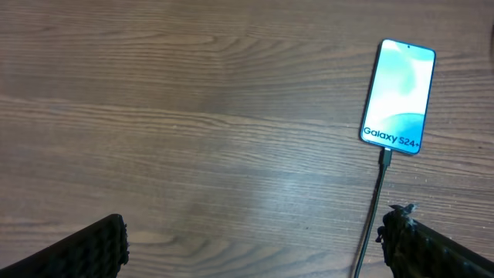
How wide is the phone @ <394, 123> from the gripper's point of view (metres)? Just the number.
0.075

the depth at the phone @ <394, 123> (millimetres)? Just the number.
325

